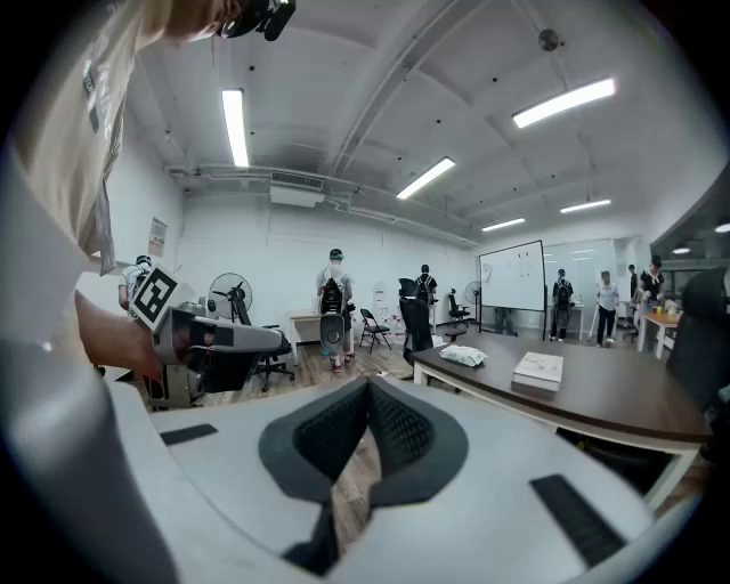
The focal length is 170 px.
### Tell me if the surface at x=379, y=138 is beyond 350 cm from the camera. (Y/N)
N

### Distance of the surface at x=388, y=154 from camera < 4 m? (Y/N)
Y

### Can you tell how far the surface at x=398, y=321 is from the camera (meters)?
~3.546 m

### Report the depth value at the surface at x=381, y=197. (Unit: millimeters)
~3810 mm

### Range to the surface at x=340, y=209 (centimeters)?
~330.4 cm

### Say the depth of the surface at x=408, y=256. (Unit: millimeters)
~4452 mm

